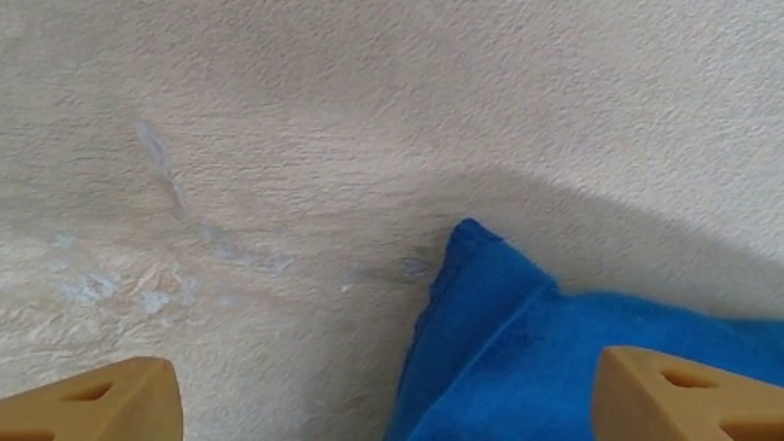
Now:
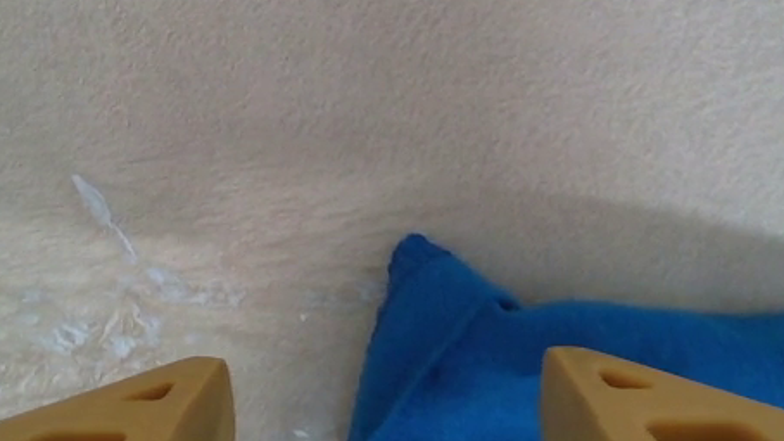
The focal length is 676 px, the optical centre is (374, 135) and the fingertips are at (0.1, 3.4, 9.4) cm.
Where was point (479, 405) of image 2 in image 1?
[518, 381]
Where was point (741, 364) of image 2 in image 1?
[746, 360]
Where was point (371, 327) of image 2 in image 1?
[418, 305]
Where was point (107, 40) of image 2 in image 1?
out of view
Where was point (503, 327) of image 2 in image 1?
[547, 314]
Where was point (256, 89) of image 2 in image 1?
[342, 62]
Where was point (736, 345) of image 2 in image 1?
[740, 343]
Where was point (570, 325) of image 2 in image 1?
[608, 316]
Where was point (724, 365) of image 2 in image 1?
[726, 358]
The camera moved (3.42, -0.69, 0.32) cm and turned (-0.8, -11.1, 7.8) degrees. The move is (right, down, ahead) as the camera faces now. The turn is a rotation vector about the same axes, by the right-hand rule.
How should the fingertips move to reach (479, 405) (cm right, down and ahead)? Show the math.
Same point in image 1: (518, 381)
Lens distortion: small
Without the rotation = (518, 381) rotated by (0.8, 11.1, -7.8) degrees = (696, 354)
Disparity in x = 696 − 479 = 217 px
Pixels from centre = 696 − 374 = 322 px
Depth = (focal length × move right − pixels from centre × move ahead) ÷ disparity = (676 × 3.42 − 322 × 0.32) ÷ 217 = (2311.92 − 103.04) ÷ 217 = 2208.88 ÷ 217 = 10.2 cm
Right of the camera = (x − centre x) × depth ÷ focal length = (479 − 374) × 10.2 ÷ 676 = 1.6 cm
Down from the camera = (y − centre y) × depth ÷ focal length = (405 − 135) × 10.2 ÷ 676 = 4.1 cm
Offset = (right, down, depth) − fingertips = (1.6, 4.1, 10.2) − (0.1, 3.4, 9.4) = (1.5, 0.7, 0.8) cm
Between the fingers? yes
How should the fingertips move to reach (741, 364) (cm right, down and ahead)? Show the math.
Same point in image 1: (746, 360)
Lens distortion: small
Without the rotation = (746, 360) rotated by (0.8, 11.1, -7.8) degrees = (970, 312)
Disparity in x = 970 − 741 = 229 px
Pixels from centre = 970 − 374 = 596 px
Depth = (focal length × move right − pixels from centre × move ahead) ÷ disparity = (676 × 3.42 − 596 × 0.32) ÷ 229 = (2311.92 − 190.72) ÷ 229 = 2121.2 ÷ 229 = 9.3 cm
Right of the camera = (x − centre x) × depth ÷ focal length = (741 − 374) × 9.3 ÷ 676 = 5.0 cm
Down from the camera = (y − centre y) × depth ÷ focal length = (364 − 135) × 9.3 ÷ 676 = 3.2 cm
Offset = (right, down, depth) − fingertips = (5.0, 3.2, 9.3) − (0.1, 3.4, 9.4) = (4.9, -0.2, -0.1) cm
Between the fingers? no
